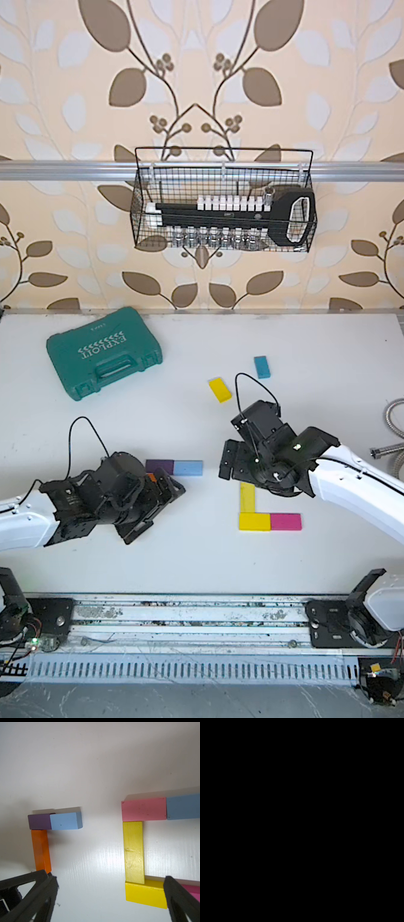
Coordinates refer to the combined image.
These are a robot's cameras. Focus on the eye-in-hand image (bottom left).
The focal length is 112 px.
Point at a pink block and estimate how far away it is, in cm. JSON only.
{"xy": [143, 809], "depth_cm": 15.7}
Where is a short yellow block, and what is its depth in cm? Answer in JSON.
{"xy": [144, 893], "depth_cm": 17.0}
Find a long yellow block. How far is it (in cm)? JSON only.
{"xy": [133, 851], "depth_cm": 16.8}
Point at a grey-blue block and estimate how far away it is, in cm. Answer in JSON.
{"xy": [196, 804], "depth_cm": 13.6}
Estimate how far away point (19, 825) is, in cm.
26.0
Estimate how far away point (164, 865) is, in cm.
17.0
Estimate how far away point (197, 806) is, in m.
0.136
